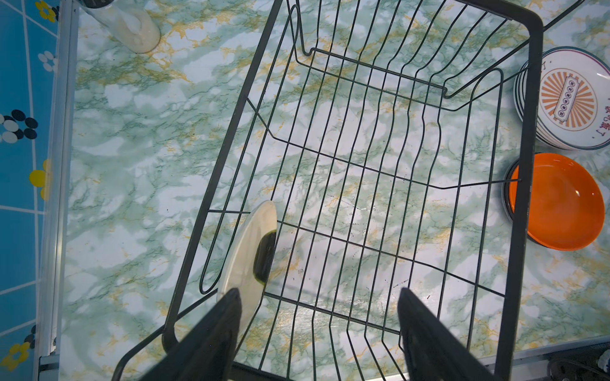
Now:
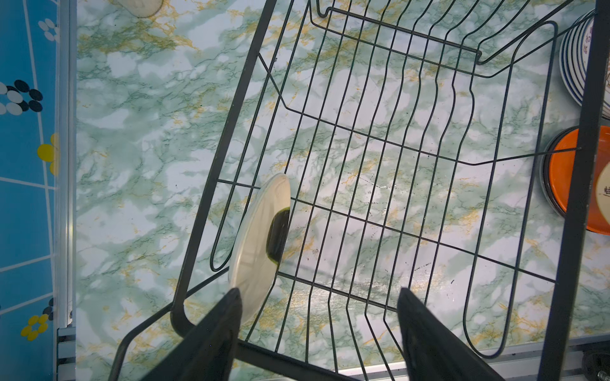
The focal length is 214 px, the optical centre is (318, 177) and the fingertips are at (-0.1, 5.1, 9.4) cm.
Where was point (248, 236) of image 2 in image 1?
[237, 255]
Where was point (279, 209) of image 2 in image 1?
[266, 232]
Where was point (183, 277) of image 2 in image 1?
[176, 296]
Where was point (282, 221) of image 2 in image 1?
[269, 243]
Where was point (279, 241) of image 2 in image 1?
[266, 263]
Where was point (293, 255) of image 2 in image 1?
[279, 275]
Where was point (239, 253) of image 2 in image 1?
[228, 271]
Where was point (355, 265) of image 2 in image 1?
[338, 283]
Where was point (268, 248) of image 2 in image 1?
[255, 269]
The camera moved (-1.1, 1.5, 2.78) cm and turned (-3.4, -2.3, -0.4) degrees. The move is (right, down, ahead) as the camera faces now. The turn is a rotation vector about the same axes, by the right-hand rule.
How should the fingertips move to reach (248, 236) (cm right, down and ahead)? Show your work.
Match in image 1: (237, 255)
Lens distortion: small
Without the rotation = (237, 255) rotated by (3.4, 2.3, 0.4) degrees = (248, 239)
Parallax in y = 239 - 236 = 3 px, too small to triangulate
Depth by eye ≈ 18.5 cm
Right of the camera ≈ -6.1 cm
Down from the camera ≈ 4.8 cm
From the fingertips = (right, down, depth) - fingertips = (-6.1, 4.8, 18.5) - (-0.1, 5.1, 9.4) = (-6.0, -0.3, 9.1) cm
Would the fingertips close on that exact spot? no
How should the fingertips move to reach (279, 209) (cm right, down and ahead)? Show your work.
Match in image 1: (266, 232)
Lens distortion: small
Without the rotation = (266, 232) rotated by (3.4, 2.3, 0.4) degrees = (275, 218)
Parallax in y = 218 - 209 = 9 px, too small to triangulate
Depth by eye ≈ 29.1 cm
Right of the camera ≈ -5.2 cm
Down from the camera ≈ 4.1 cm
From the fingertips = (right, down, depth) - fingertips = (-5.2, 4.1, 29.1) - (-0.1, 5.1, 9.4) = (-5.1, -1.0, 19.7) cm
Would the fingertips close on that exact spot? no
